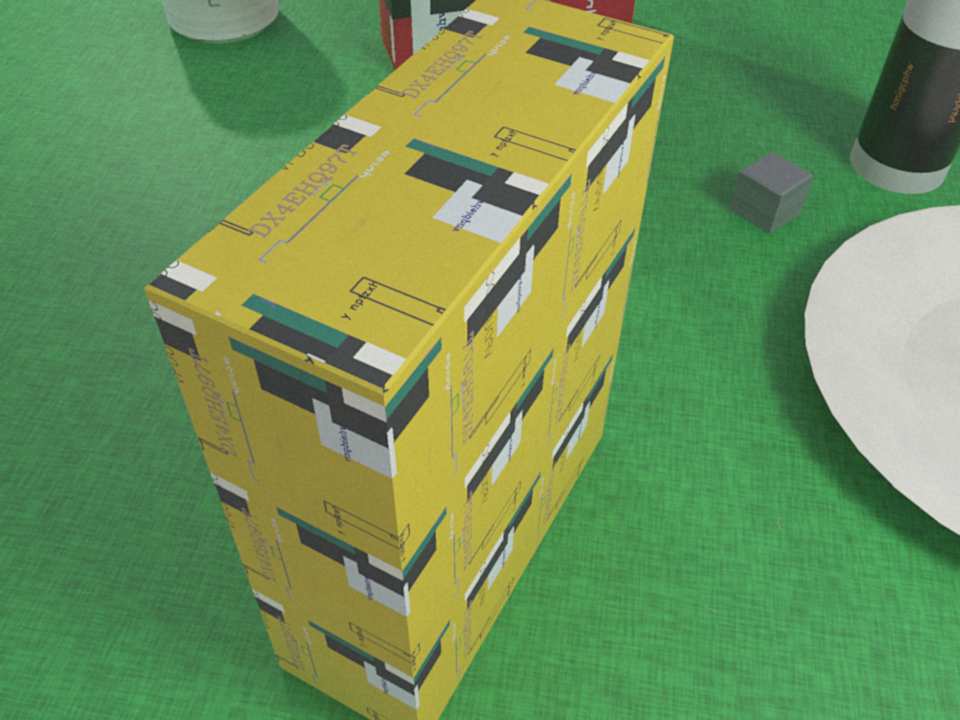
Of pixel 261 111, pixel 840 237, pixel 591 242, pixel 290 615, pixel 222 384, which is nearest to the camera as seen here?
pixel 222 384

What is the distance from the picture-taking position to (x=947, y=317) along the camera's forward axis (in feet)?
1.56

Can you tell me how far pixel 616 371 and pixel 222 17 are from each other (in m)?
0.39

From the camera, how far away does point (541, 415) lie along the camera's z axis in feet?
1.00

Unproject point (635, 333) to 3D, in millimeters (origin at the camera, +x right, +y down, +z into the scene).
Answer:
(79, -14, 470)

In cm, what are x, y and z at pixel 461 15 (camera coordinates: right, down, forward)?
(-0.6, -10.6, 28.3)

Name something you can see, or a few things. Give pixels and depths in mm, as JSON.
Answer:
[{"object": "box", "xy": [420, 342], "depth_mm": 191}]

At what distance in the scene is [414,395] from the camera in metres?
0.20

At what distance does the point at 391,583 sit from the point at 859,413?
261 mm

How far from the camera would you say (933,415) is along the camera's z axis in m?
0.43

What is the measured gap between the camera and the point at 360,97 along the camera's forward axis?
0.61m

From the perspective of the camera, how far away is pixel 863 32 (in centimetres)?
67.6

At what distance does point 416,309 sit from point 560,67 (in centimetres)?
10.5

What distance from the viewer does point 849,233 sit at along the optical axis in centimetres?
52.4

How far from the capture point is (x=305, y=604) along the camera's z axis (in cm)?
28.8

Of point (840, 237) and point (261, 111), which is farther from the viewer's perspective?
point (261, 111)

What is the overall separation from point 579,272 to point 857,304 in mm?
245

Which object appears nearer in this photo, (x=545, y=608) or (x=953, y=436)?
(x=545, y=608)
